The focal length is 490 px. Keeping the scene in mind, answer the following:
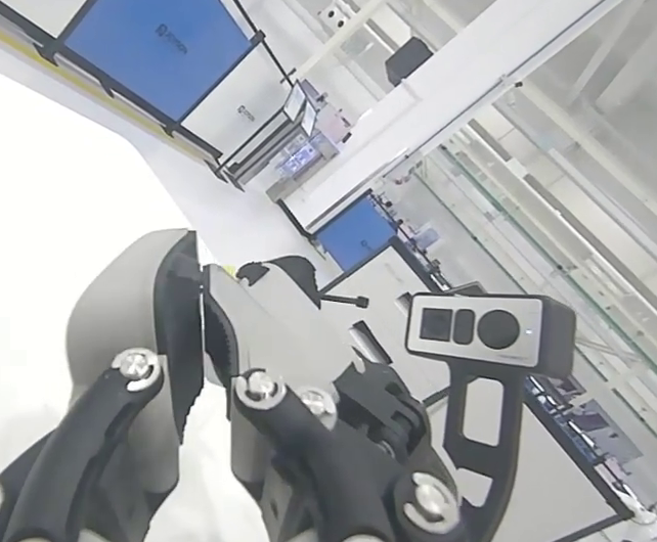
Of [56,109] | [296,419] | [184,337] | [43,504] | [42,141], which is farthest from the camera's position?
[56,109]

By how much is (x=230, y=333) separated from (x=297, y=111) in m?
3.921

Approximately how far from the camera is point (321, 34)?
4510 mm

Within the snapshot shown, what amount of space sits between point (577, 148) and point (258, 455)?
16.931 ft

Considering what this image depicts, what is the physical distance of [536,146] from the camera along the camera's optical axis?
4.818 meters

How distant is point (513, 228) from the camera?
5206 millimetres

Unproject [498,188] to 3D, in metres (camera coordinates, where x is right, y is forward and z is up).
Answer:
(1.580, 5.127, 0.803)

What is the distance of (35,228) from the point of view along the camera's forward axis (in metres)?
0.330

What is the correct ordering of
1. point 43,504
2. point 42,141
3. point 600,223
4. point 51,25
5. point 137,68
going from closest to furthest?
point 43,504 → point 42,141 → point 51,25 → point 137,68 → point 600,223

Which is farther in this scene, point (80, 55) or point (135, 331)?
point (80, 55)

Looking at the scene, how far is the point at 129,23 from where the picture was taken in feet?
7.421

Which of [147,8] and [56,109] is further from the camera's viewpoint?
[147,8]

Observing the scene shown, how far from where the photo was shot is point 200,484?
0.325 metres

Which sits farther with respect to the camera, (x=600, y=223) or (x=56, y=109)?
(x=600, y=223)

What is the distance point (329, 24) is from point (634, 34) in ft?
7.393

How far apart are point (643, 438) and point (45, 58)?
576.5 centimetres

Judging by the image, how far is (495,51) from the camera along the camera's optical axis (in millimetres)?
2870

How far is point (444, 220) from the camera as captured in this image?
5075 mm

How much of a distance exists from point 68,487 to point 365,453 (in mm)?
49

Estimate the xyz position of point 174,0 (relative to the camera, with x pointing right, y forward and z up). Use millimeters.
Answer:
(-788, 2333, 1439)

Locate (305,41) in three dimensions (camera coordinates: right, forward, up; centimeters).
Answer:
(-21.2, 451.7, 218.1)

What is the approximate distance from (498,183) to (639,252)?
1299mm

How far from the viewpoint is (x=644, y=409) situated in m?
5.186
